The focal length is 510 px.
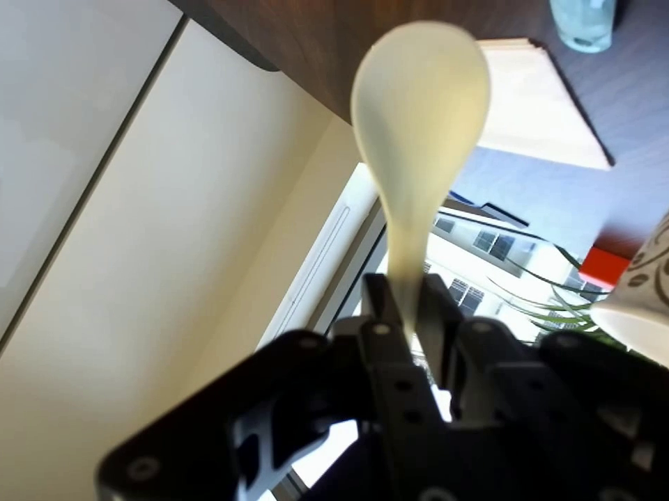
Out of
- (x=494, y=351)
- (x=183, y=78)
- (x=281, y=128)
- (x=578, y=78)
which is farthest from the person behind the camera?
(x=281, y=128)

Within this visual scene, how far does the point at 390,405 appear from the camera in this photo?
0.300ft

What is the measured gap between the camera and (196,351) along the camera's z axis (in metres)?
1.958

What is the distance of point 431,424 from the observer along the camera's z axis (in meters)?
0.087

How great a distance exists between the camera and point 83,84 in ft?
4.697

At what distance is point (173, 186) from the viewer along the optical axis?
1.691 meters

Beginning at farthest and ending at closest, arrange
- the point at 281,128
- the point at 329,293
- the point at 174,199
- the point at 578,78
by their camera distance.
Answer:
the point at 329,293
the point at 281,128
the point at 174,199
the point at 578,78

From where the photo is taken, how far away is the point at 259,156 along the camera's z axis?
185.2 cm

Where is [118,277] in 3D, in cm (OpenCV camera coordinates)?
(-72.4, 9.2, 167.3)

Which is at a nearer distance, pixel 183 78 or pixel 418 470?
pixel 418 470

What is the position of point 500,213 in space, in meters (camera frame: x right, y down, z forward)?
(0.186, -0.041, 0.588)

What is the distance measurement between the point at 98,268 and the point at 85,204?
217 millimetres

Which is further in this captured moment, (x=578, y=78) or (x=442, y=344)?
(x=578, y=78)

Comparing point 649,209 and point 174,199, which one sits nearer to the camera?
point 649,209

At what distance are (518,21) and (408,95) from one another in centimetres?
14.6

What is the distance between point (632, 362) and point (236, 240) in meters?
1.844

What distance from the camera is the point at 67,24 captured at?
4.464ft

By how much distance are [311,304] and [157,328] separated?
1.932 ft

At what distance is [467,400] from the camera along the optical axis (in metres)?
0.127

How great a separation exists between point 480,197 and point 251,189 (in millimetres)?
1400

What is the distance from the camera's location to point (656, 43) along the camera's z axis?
223 millimetres

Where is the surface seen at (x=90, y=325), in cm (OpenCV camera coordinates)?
(-81.6, 25.3, 166.5)

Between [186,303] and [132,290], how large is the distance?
21.4 cm
